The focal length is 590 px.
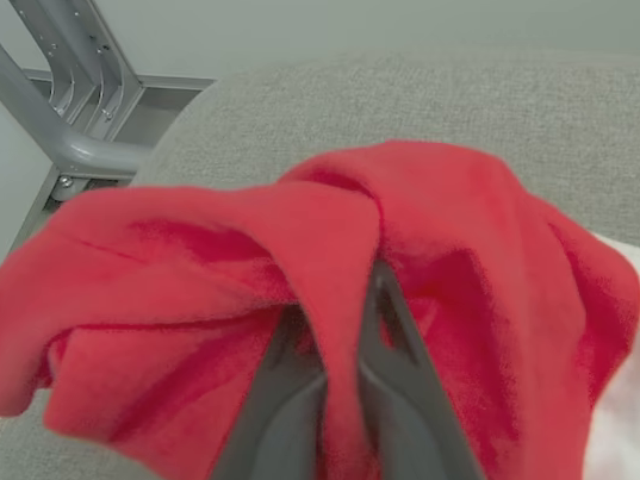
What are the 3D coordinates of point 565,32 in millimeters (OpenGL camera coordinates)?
(245, 207, -574)

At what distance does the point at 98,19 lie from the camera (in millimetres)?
723

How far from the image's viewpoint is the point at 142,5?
69.3 cm

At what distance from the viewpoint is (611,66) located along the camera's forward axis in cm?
29.6

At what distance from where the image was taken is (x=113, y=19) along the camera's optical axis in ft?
2.38

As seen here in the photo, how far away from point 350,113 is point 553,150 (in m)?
0.10

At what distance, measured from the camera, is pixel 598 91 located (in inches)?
10.94

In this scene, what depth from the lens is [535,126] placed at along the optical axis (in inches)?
10.40

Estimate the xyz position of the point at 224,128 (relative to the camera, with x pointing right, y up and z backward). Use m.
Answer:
(-0.051, 0.061, -0.316)

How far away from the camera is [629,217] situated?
0.22m

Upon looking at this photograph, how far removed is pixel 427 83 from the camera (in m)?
0.30

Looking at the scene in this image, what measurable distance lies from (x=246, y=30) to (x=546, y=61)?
45.7 centimetres

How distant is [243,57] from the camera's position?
71.9cm

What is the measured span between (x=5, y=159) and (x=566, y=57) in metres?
0.57

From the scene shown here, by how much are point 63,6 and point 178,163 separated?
0.53 meters

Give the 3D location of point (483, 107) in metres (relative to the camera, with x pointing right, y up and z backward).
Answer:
(0.079, 0.064, -0.280)
